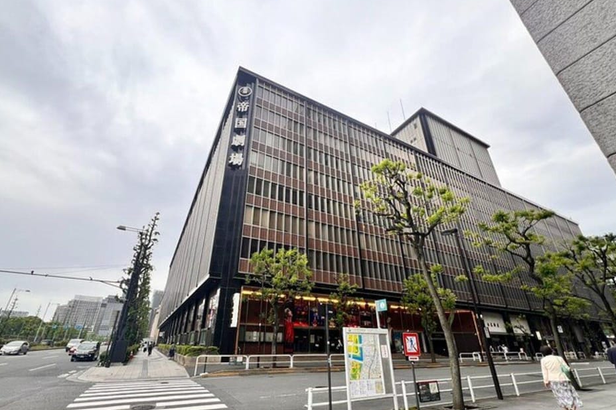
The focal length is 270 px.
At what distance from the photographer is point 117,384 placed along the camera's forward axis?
13.2 meters

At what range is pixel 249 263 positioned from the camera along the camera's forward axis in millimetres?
25697

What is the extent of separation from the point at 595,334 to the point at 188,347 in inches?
3061

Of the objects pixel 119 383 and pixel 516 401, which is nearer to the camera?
pixel 516 401

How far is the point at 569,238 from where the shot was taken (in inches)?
2824

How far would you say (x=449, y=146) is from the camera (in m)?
65.8

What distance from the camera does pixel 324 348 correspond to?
28.7 m

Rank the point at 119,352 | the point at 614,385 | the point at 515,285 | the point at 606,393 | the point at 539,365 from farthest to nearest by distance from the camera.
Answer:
the point at 515,285
the point at 539,365
the point at 119,352
the point at 614,385
the point at 606,393

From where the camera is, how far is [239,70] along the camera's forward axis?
35.7 m

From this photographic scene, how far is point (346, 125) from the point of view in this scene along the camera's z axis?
4286cm

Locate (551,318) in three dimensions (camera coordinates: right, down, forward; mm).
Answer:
(13321, 6212, 15056)

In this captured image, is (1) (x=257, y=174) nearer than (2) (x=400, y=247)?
Yes

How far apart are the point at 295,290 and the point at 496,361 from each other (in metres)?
25.7

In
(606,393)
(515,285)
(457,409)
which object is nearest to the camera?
(457,409)

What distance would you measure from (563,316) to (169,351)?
5085 cm

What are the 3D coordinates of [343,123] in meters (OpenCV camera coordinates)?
(5.56, -12.85, 42.79)

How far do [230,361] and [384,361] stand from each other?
1506 centimetres

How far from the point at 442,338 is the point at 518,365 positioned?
896 cm

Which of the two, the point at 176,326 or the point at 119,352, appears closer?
the point at 119,352

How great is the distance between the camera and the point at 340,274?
29932 mm

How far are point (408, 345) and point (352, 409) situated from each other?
284 centimetres

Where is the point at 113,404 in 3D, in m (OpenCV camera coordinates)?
(-6.15, 6.30, 8.69)

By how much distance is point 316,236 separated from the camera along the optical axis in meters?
30.9
